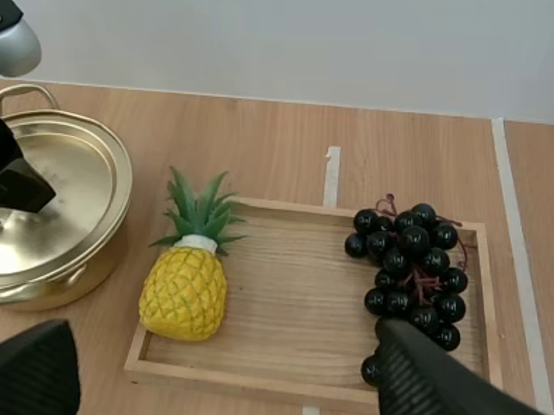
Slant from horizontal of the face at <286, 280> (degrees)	0
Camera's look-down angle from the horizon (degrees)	54
